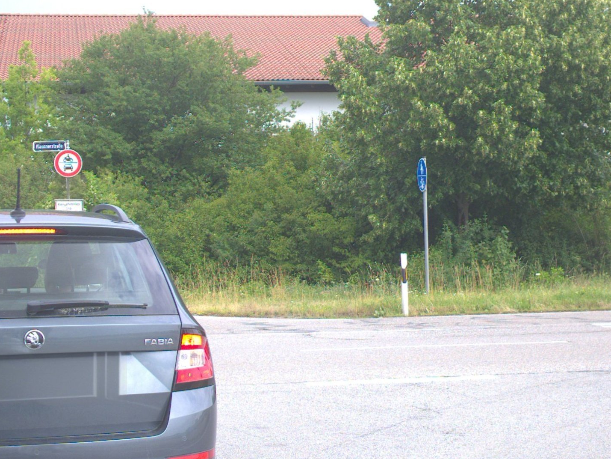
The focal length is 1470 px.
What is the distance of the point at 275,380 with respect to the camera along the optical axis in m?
12.9

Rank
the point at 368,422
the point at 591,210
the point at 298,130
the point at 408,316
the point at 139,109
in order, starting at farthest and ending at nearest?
the point at 298,130 > the point at 139,109 > the point at 591,210 > the point at 408,316 > the point at 368,422

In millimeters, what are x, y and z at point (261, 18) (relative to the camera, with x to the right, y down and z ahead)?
(-1821, -8721, 60962)

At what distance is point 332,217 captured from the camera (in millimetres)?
33751

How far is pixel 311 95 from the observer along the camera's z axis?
49117 millimetres

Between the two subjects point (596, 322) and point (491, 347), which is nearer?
point (491, 347)

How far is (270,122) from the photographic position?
132 feet

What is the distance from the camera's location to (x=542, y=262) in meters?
35.5

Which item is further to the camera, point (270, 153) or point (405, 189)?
point (270, 153)

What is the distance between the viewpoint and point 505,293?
26289mm

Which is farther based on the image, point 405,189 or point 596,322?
point 405,189

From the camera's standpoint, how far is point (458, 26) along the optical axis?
32.5 m

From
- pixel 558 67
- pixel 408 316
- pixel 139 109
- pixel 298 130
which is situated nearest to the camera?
pixel 408 316

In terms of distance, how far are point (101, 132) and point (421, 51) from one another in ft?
30.3

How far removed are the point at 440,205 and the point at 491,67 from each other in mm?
3371

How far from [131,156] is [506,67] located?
11.6 meters

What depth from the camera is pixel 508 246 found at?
3211cm

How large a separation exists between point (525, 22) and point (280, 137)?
32.4 feet

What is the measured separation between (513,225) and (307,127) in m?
6.15

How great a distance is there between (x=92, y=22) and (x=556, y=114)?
30.4 metres

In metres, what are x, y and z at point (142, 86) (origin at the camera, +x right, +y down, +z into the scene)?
(-4.38, -3.80, 39.24)

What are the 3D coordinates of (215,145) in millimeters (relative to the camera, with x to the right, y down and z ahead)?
(-2414, -2224, 39184)

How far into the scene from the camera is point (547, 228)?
1352 inches
